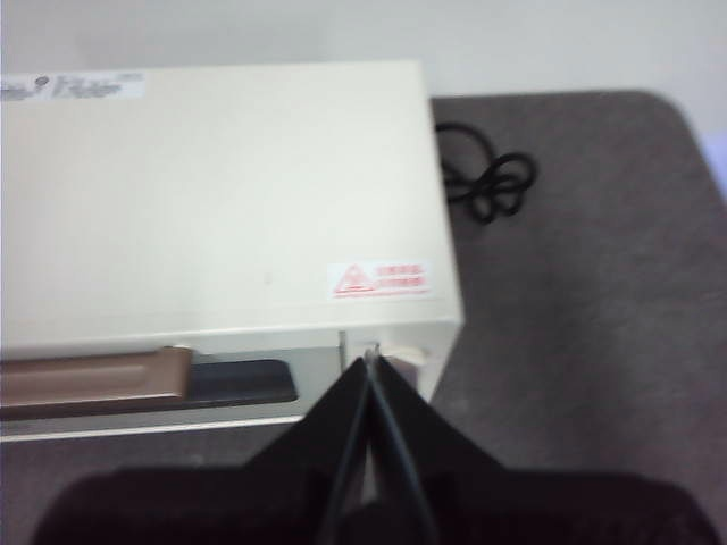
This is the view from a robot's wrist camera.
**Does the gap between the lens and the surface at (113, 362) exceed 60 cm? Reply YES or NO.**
NO

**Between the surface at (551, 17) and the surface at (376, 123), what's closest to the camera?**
the surface at (376, 123)

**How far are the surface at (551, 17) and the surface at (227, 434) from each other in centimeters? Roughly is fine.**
53 cm

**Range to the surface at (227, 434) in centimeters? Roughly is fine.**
43 cm

